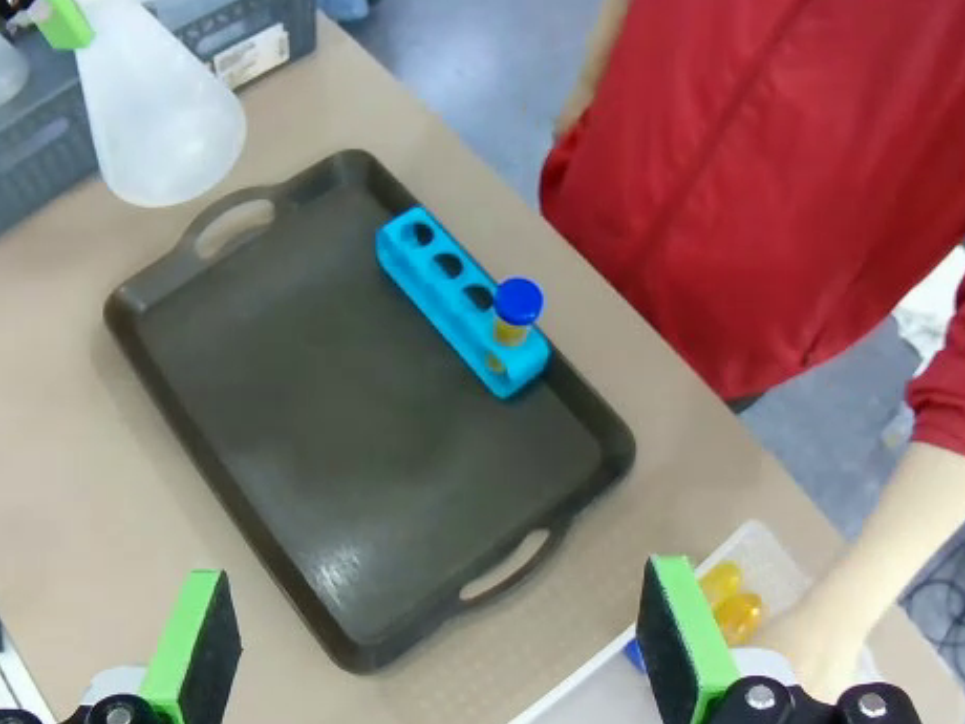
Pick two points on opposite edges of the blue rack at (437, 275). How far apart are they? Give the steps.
Physical size ~ 17.2 cm
Edge pixels: (389, 224), (532, 380)
Apparent size = sqrt((532 - 389)**2 + (380 - 224)**2) = 212 px
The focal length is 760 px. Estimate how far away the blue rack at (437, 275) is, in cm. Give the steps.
Distance from the camera = focal length * physical size / apparent size = 760 * 17.2 / 212 = 61.7 cm
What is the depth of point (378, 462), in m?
0.59
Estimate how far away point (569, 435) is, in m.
0.61
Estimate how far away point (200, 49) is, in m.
0.67
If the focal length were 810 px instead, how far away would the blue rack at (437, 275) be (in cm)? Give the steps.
Distance from the camera = focal length * physical size / apparent size = 810 * 17.2 / 212 = 65.7 cm
